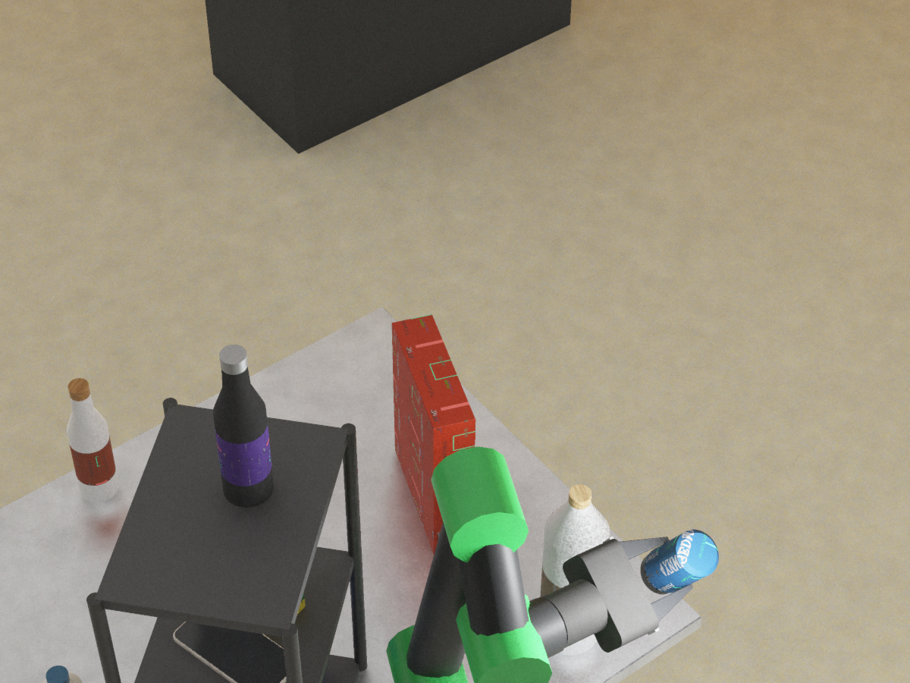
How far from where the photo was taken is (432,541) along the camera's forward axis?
9.145ft

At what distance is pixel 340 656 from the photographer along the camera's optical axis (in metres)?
2.66

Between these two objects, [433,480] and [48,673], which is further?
[48,673]

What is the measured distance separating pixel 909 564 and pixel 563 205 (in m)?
1.22

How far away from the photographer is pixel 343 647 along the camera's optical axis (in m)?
2.69

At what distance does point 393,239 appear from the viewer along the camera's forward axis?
14.162 ft

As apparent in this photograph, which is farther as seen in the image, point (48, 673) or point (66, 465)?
point (66, 465)

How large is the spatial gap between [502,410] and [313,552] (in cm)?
180.5

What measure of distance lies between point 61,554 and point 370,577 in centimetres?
46.2

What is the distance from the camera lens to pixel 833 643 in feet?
11.68

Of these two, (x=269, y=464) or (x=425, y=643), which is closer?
(x=269, y=464)

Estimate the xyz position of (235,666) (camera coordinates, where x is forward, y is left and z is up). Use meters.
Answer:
(2.342, 0.273, -0.404)

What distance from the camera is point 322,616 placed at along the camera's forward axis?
2.40 meters

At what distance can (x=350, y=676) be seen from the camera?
2635mm

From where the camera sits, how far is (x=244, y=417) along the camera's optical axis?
6.907 ft

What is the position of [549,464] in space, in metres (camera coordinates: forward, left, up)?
(3.859, -0.193, -0.251)

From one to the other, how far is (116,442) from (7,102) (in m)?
1.17

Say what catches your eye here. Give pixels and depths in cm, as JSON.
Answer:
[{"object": "bottle", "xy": [90, 445], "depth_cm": 277.3}, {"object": "jar", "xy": [679, 562], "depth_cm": 238.8}]
